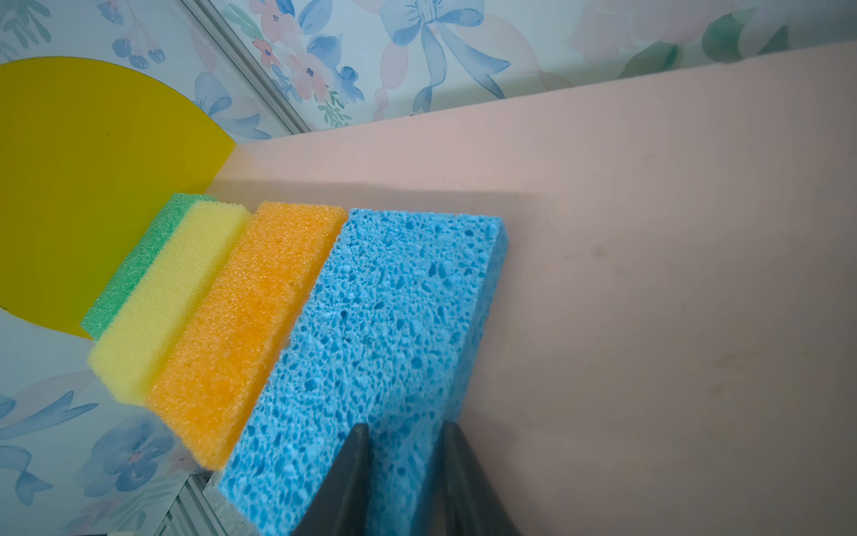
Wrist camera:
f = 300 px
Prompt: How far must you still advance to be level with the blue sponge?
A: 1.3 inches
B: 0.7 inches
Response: B

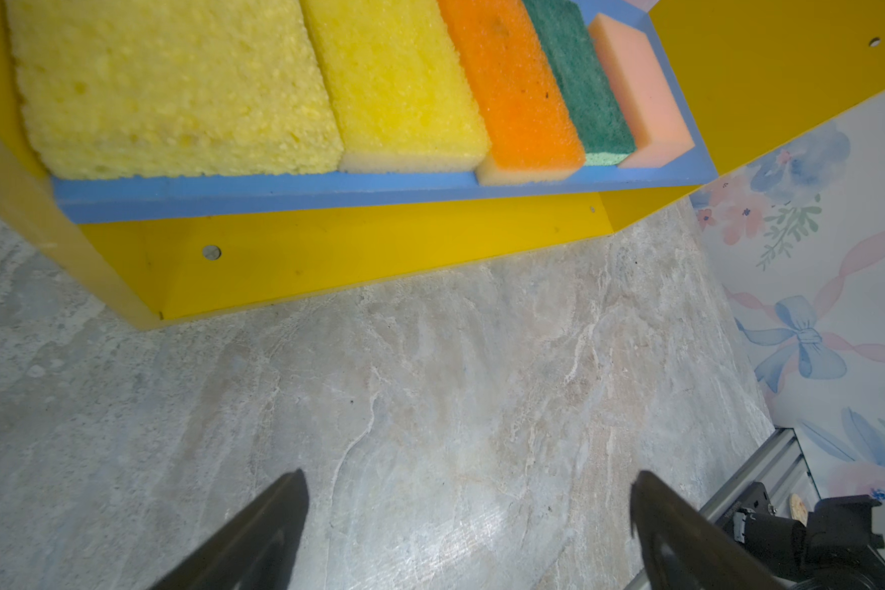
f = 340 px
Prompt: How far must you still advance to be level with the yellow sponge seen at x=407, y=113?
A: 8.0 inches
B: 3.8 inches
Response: B

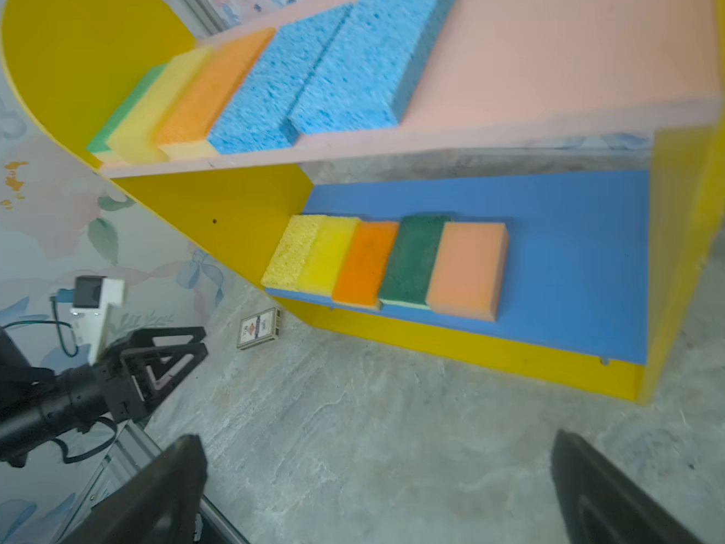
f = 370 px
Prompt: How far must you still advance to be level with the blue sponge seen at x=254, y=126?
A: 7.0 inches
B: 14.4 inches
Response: A

